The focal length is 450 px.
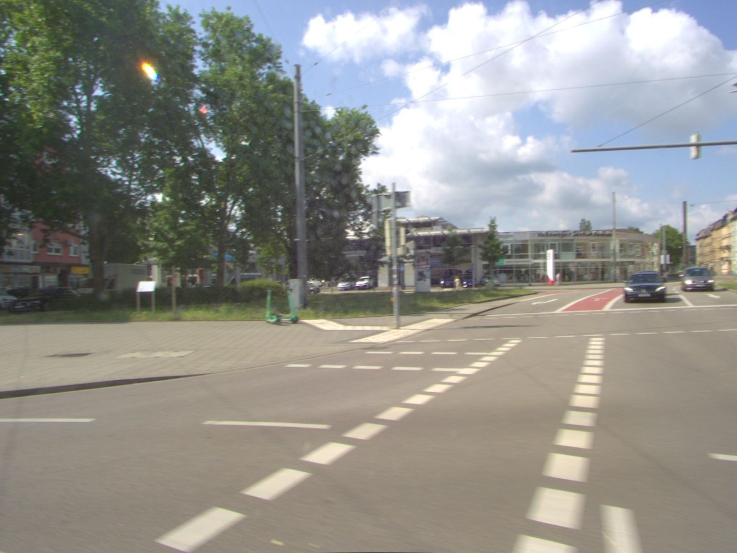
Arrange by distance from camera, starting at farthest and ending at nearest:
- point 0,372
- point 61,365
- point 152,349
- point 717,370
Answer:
point 152,349
point 61,365
point 0,372
point 717,370

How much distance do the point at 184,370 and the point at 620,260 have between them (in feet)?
233

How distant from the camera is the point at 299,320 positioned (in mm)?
16627

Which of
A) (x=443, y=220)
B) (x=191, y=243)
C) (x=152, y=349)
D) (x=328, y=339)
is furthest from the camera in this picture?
(x=443, y=220)

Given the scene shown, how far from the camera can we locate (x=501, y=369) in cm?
782

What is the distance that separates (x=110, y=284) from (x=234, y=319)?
884 inches

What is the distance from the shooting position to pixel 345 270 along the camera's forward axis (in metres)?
42.4

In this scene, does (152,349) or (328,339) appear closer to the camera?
(152,349)

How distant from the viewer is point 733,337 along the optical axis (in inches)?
420

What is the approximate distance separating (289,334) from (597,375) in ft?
28.8

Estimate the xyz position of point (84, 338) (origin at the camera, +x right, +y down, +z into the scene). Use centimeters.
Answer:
(-813, 170, 1304)

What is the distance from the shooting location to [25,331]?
14.4 metres

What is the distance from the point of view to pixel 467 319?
60.7 ft

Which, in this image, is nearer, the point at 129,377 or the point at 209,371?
the point at 129,377

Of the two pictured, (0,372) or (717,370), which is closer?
(717,370)

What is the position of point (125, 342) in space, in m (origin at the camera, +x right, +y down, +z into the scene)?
(-6.59, 1.72, 12.35)

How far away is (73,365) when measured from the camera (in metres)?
9.05

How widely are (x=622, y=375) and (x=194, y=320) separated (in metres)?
14.4

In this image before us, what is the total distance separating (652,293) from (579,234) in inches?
1782

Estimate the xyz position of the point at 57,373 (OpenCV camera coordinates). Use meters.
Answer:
(-5.63, 1.68, 8.23)

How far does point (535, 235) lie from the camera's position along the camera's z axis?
206 feet

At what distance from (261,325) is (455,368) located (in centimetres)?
932

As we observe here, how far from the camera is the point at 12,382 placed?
7400mm
